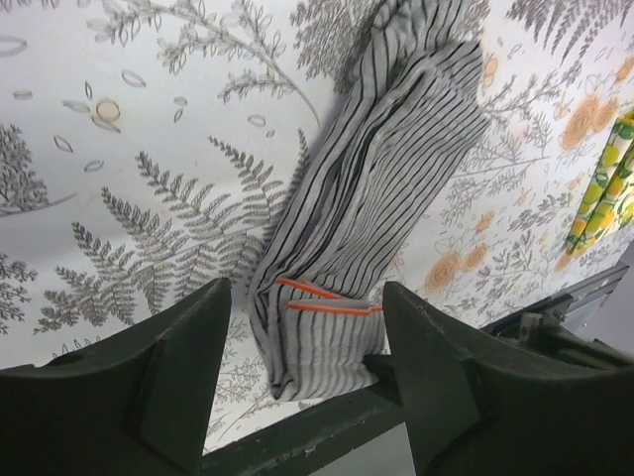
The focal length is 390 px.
Estimate depth: pixel (600, 264).
[A] 84.0 centimetres [B] 120.4 centimetres [C] 58.6 centimetres [D] 40.9 centimetres
[C] 58.6 centimetres
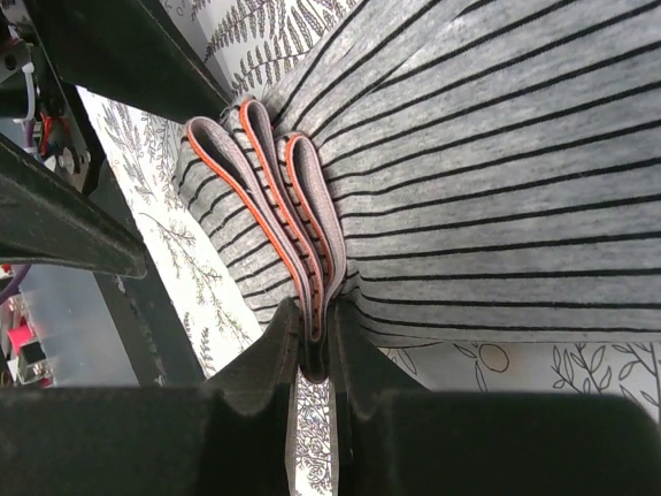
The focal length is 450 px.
Estimate depth: pixel (92, 143).
[A] 29.4 centimetres [B] 49.8 centimetres [C] 17.4 centimetres
[A] 29.4 centimetres
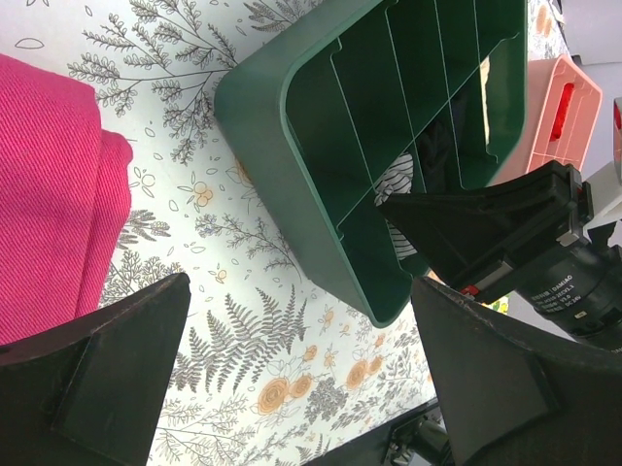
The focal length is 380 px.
Estimate depth: pixel (25, 105).
[A] 28.2 centimetres [B] 15.4 centimetres [C] 8.4 centimetres [D] 4.6 centimetres
[B] 15.4 centimetres
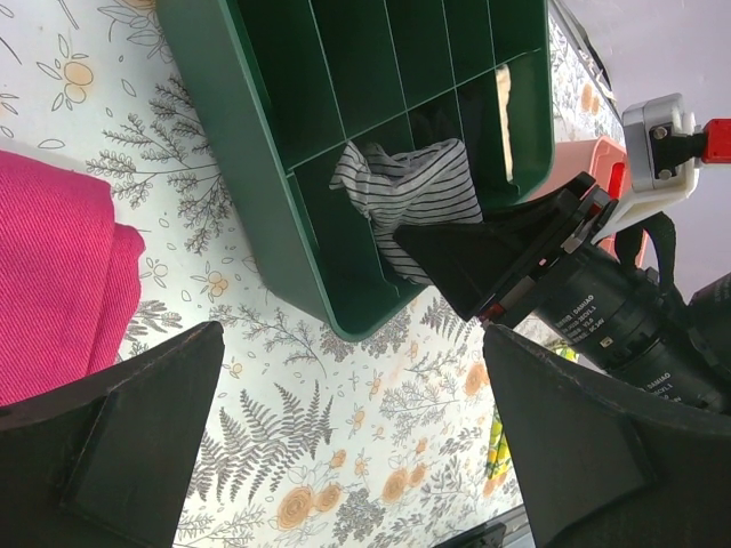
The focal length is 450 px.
Estimate depth: pixel (674, 465).
[A] 12.6 centimetres [B] 6.1 centimetres
[B] 6.1 centimetres
